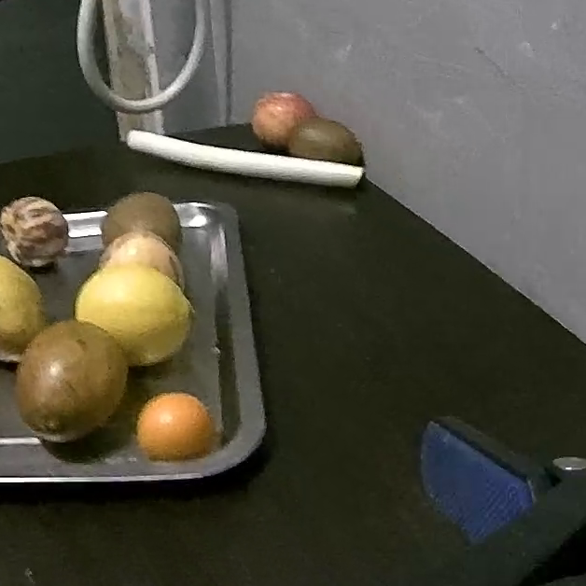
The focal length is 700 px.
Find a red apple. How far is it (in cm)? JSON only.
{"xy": [280, 117], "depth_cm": 67.0}
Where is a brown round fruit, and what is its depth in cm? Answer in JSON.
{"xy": [70, 378], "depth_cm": 31.3}
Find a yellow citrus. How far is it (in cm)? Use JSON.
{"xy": [135, 313], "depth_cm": 36.1}
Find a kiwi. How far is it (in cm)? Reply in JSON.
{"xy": [327, 140], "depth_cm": 60.4}
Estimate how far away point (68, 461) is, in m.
0.32
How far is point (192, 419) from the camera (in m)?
0.30
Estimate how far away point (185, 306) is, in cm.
37.5
